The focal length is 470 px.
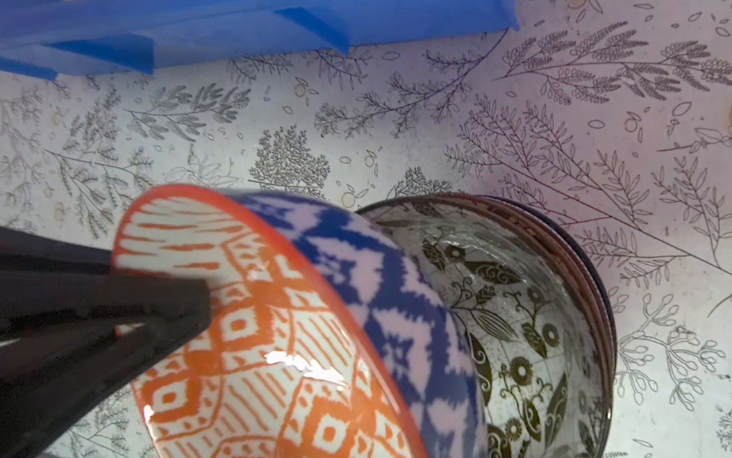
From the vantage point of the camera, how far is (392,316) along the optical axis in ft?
0.28

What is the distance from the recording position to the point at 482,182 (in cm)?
25.1

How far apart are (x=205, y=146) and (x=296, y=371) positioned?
226 millimetres

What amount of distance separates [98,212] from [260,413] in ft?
0.98

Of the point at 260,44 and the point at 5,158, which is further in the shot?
the point at 5,158

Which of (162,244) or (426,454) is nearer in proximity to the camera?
(426,454)

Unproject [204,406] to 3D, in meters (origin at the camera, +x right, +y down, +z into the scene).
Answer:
(-0.049, 0.053, 0.160)

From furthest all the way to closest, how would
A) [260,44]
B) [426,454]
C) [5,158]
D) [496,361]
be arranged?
[5,158] → [260,44] → [496,361] → [426,454]

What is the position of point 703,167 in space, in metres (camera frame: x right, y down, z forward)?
(0.160, -0.028, 0.196)

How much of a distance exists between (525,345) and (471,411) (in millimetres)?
102

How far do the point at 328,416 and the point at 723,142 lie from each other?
8.07 inches

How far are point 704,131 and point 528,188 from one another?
0.287 feet

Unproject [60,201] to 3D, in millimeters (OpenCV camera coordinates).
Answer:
(-231, -20, 421)

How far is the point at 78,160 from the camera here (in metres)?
0.41

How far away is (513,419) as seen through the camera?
182 millimetres

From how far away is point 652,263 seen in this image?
0.682ft

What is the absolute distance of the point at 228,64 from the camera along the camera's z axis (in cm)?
33.5

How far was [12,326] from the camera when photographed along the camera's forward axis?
0.420ft

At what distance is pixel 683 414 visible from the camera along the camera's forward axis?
202 mm

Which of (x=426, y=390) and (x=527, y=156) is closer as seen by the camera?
(x=426, y=390)

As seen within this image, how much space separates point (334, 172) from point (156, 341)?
0.547 ft

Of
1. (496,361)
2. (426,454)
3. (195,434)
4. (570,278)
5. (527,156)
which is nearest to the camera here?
(426,454)

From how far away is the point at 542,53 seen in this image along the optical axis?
23.3 centimetres
